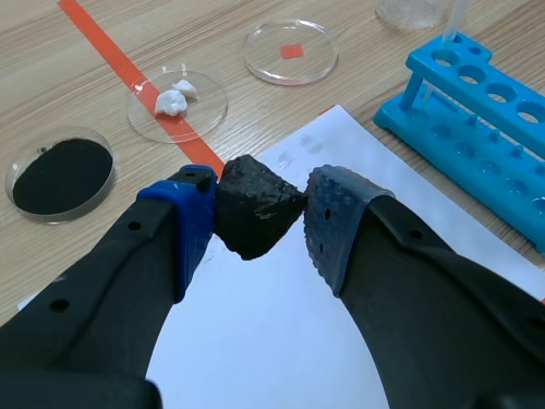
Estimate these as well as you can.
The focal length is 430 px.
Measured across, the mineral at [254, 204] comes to 2.8 centimeters.
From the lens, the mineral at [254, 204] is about 13.8 centimeters away.
